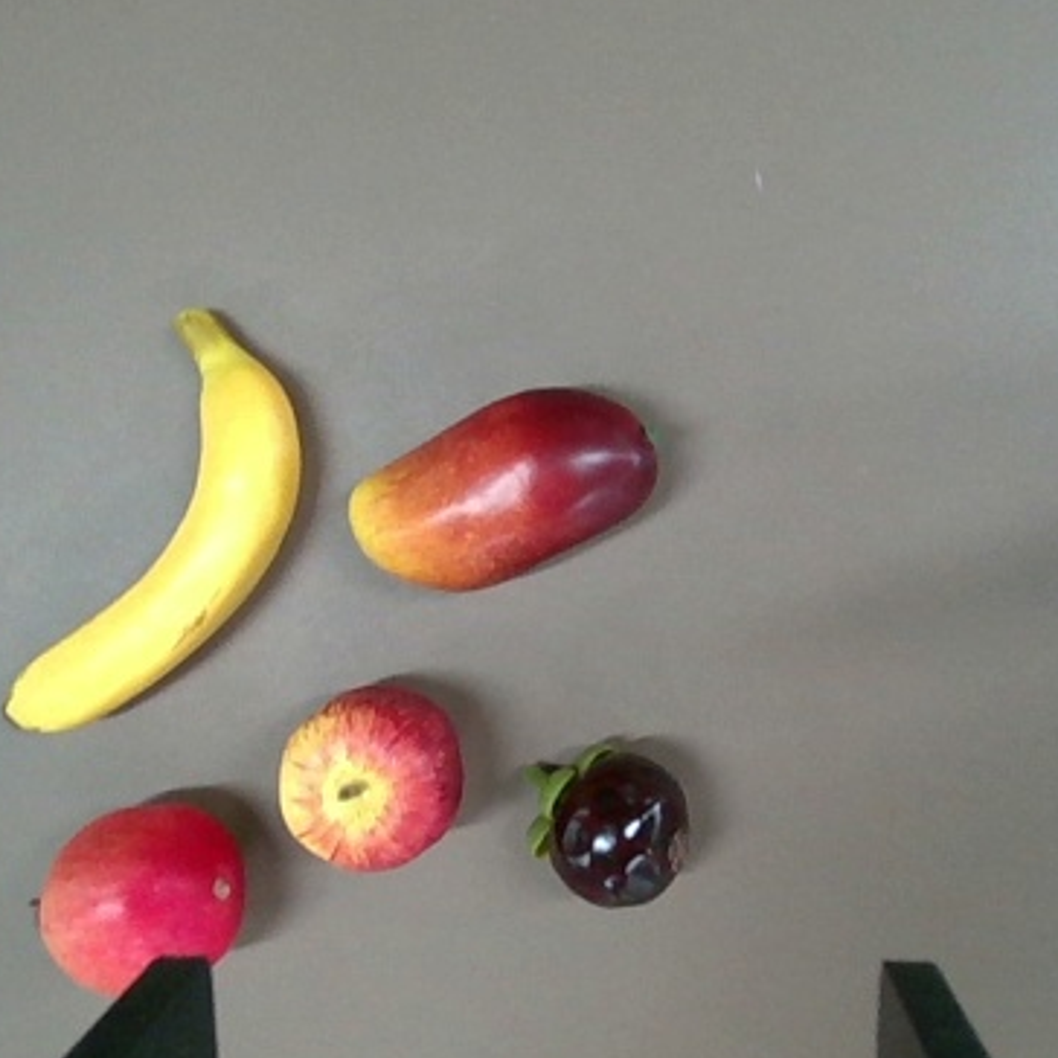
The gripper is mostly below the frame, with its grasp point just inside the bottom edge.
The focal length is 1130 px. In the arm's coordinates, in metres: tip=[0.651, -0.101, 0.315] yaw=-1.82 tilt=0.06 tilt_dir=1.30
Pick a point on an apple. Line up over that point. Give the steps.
Apple: at (373, 780)
Spot straight below the gripper: (639, 674)
Gap right in the image ≈ -0.099 m
Gap up in the image ≈ -0.029 m
Image right, in the arm's axes = (cos(yaw), sin(yaw)) = (cos(-1.82), sin(-1.82)) = (-0.247, -0.969)
Image up, in the arm's axes = (-sin(yaw), cos(yaw)) = (0.969, -0.247)
Move = gap right * image right + gap up * image up = -0.099 * (-0.247, -0.969) + (-0.029) * (0.969, -0.247) = (-0.004, 0.103) m
Goal = tip + move = (0.651, -0.101) + (-0.004, 0.103) = (0.647, 0.002) m
Distance to move = sqrt((-0.004)^2 + 0.103^2) = 0.103 m
Already lined up (within 0.02 m)? 0.103 >= 0.02, so no
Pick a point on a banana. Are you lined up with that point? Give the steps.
Banana: at (181, 539)
Spot straight below the gripper: (639, 674)
Gap right in the image ≈ -0.181 m
Gap up in the image ≈ 0.063 m
Image right, in the arm's axes = (cos(yaw), sin(yaw)) = (cos(-1.82), sin(-1.82)) = (-0.247, -0.969)
Image up, in the arm's axes = (-sin(yaw), cos(yaw)) = (0.969, -0.247)
Move = gap right * image right + gap up * image up = -0.181 * (-0.247, -0.969) + 0.063 * (0.969, -0.247) = (0.106, 0.160) m
Goal = tip + move = (0.651, -0.101) + (0.106, 0.160) = (0.757, 0.059) m
Distance to move = sqrt(0.106^2 + 0.160^2) = 0.192 m
Lined up (within 0.02 m)? 0.192 >= 0.02, so no
